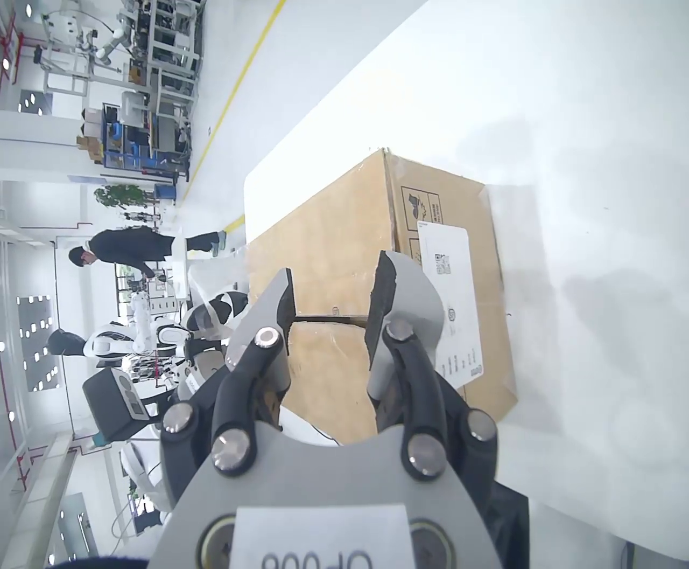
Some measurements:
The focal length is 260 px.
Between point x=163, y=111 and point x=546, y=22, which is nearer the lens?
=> Point x=546, y=22
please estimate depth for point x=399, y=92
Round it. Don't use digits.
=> Thirty-five centimetres
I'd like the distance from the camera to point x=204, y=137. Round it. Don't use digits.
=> Three hundred eighty-two centimetres
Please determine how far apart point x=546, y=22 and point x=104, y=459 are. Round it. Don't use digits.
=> Seven hundred seventy-three centimetres
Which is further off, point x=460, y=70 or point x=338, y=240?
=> Point x=460, y=70
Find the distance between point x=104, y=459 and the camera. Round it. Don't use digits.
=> Four hundred eighty-seven centimetres
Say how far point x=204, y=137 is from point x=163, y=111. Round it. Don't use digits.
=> One hundred twenty-two centimetres
